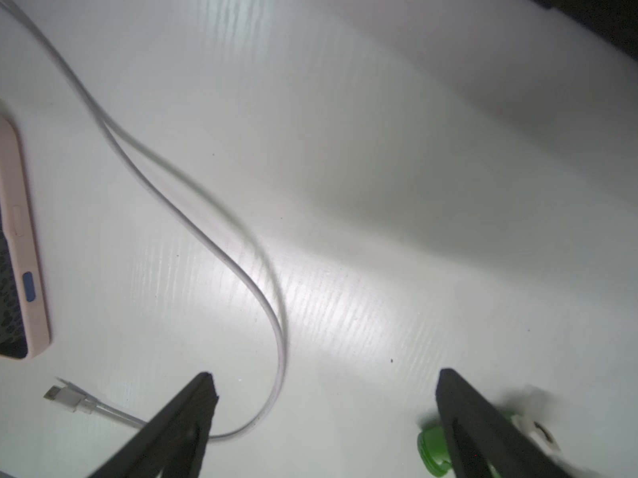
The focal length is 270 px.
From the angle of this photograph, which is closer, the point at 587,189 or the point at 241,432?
the point at 587,189

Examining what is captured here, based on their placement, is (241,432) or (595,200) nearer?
(595,200)

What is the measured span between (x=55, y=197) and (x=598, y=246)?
1.003 ft

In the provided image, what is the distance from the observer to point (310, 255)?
0.152m

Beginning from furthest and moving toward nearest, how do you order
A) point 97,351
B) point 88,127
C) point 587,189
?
1. point 97,351
2. point 88,127
3. point 587,189

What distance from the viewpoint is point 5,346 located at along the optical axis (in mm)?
194

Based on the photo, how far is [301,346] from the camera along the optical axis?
0.167m

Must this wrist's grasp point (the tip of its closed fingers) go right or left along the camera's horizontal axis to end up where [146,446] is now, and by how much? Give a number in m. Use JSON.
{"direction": "left", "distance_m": 0.043}

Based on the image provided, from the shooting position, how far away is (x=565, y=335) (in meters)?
0.142

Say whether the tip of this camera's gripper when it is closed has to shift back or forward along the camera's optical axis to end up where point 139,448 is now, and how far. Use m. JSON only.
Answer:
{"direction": "back", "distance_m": 0.031}

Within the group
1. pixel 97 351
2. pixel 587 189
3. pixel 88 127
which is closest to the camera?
pixel 587 189

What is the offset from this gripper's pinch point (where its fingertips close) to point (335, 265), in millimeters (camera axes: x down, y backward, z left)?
(-35, -56, -7)

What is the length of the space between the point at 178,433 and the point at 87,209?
0.154m

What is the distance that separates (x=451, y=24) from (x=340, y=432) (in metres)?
0.221

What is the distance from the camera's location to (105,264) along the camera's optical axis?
0.174 meters

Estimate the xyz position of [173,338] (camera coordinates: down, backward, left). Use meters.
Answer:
(0.061, -0.180, 0.096)

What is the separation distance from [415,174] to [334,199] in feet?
0.140

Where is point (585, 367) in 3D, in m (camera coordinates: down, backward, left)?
(0.066, -0.145, -0.146)

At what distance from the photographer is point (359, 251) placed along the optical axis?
14.8cm

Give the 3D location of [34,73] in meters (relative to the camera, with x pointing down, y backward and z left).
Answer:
(-0.087, -0.152, 0.160)

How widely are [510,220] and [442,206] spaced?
34 millimetres

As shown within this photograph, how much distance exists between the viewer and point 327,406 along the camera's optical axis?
174 millimetres

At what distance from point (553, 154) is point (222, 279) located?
18.4cm

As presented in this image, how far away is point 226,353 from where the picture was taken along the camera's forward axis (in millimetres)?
176

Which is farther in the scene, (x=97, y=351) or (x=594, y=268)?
(x=97, y=351)

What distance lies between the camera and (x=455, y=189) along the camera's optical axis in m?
0.133

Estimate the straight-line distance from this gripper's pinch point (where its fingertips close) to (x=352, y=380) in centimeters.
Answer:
8.0
